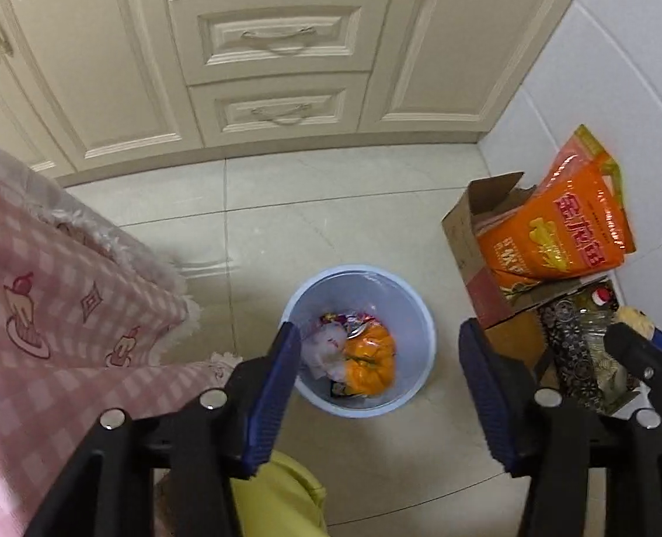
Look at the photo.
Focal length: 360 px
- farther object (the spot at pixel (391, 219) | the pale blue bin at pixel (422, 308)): the spot at pixel (391, 219)
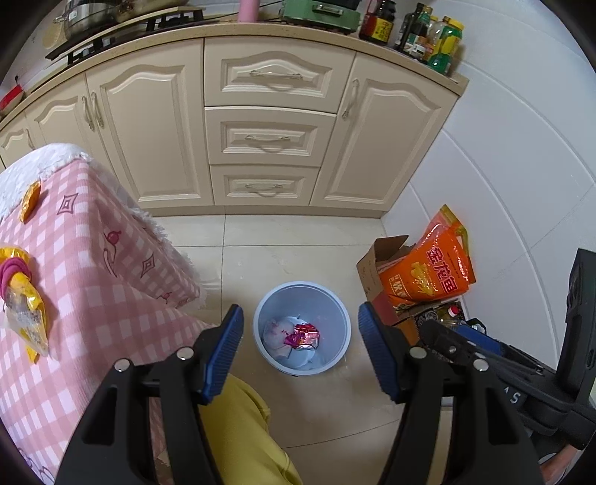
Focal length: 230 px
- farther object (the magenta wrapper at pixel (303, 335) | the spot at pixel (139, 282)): the magenta wrapper at pixel (303, 335)
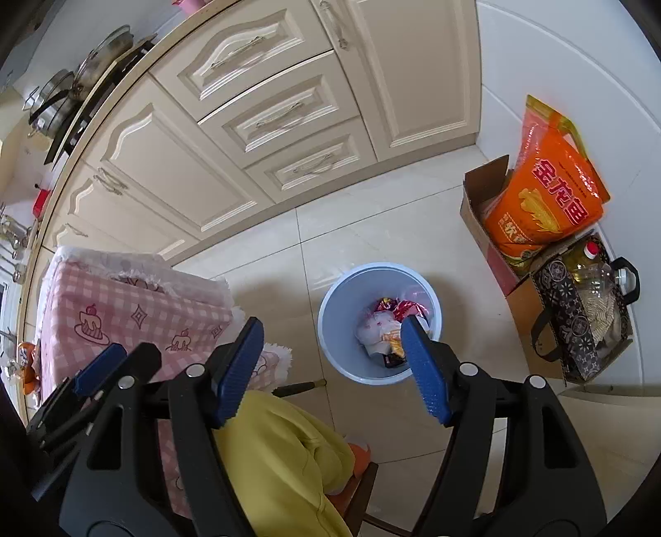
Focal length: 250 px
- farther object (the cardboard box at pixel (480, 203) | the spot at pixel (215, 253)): the spot at pixel (215, 253)
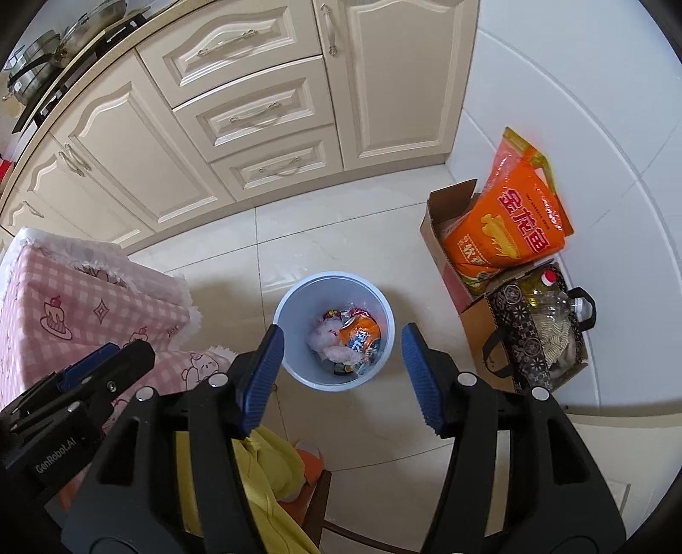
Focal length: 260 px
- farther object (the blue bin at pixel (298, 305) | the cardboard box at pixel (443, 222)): the cardboard box
